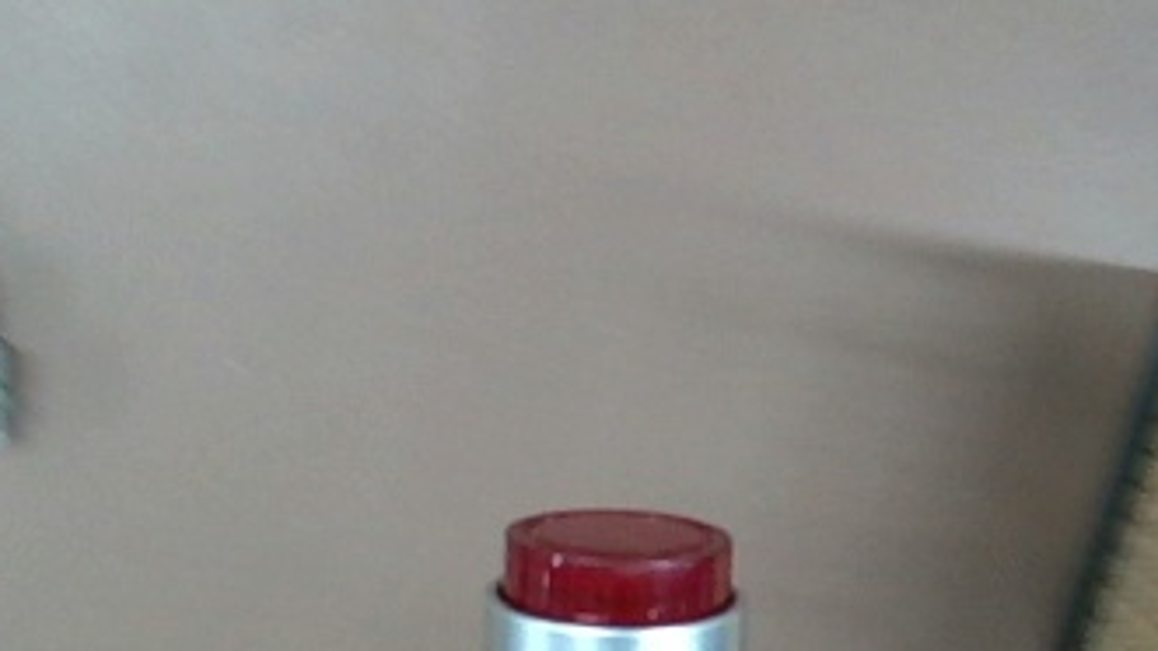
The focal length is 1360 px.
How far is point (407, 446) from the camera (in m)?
0.493
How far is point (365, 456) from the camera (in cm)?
49.2
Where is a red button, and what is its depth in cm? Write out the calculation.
Pixel: (579, 565)
Endpoints: (505, 568), (729, 568)
Size in the image = 729 - 505 = 224 px
Real size ~ 2.3 cm
Depth = focal length * real size / size in the image = 1360 * 2.3 / 224 = 14.0 cm
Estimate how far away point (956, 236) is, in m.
0.496
